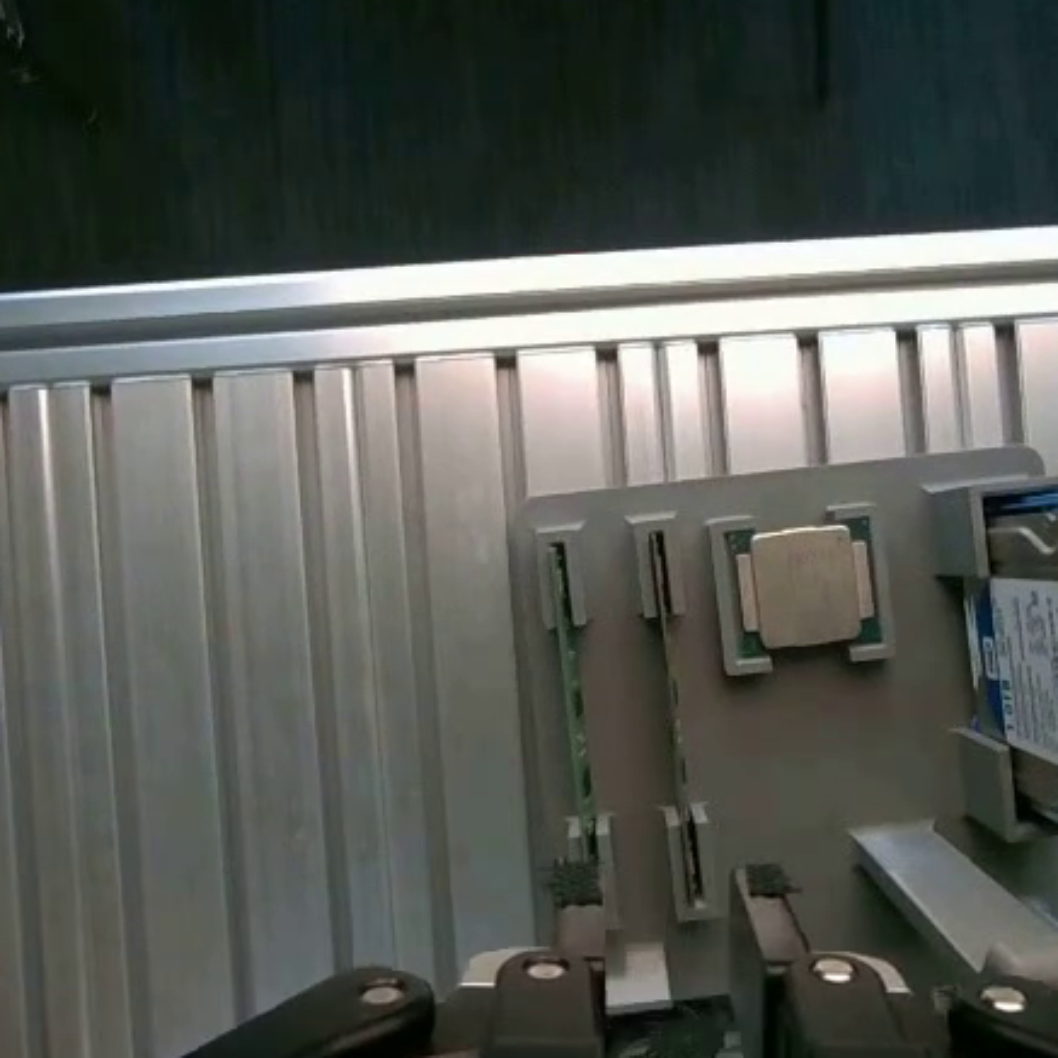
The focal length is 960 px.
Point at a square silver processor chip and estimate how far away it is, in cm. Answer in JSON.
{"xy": [805, 567], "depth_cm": 35.5}
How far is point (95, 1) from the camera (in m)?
1.222
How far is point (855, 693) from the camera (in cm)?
36.8
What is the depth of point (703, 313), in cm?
37.8
